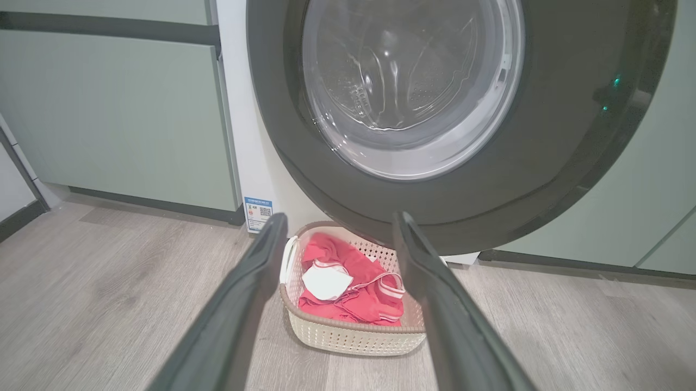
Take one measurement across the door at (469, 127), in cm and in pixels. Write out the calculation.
Physical span: about 48.7 cm
Opposite edges: (266, 127), (637, 127)
Span in the image = 637 - 266 = 371 px
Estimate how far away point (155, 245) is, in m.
0.693
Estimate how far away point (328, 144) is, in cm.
50.6
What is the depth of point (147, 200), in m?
0.719
